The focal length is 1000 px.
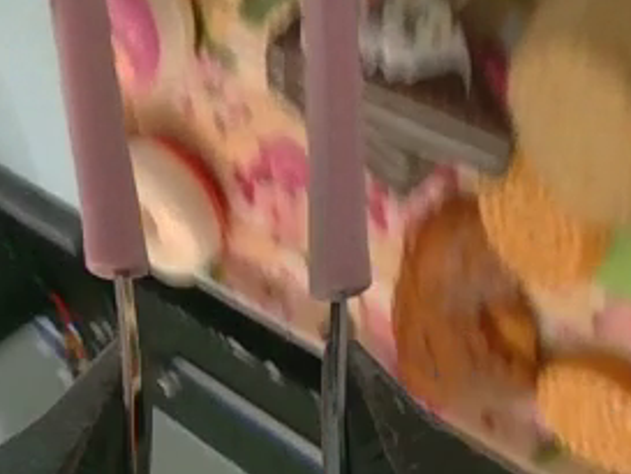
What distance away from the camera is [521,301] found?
0.351 meters

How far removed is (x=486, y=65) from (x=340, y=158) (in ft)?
0.548

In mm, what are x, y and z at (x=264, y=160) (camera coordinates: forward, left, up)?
(418, 22, 32)

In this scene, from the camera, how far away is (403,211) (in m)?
0.373

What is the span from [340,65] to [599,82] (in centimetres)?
13.0

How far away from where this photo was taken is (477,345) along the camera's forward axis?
360mm

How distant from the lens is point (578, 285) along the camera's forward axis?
33.5 centimetres

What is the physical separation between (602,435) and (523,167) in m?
0.113

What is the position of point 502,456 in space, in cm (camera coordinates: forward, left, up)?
(40.3, -7.4, -8.7)

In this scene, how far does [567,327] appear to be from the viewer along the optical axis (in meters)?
0.349

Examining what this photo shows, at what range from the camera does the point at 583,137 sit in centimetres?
25.1

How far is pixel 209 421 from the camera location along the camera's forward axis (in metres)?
0.619

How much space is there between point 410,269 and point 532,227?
0.228 feet

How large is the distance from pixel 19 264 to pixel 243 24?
34.4cm

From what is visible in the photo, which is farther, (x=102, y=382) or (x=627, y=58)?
(x=627, y=58)

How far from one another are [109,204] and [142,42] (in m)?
0.279

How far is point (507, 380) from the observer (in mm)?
365

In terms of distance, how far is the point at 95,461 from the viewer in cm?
9.5

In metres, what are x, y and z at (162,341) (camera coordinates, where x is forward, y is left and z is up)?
(0.609, 0.095, -0.064)
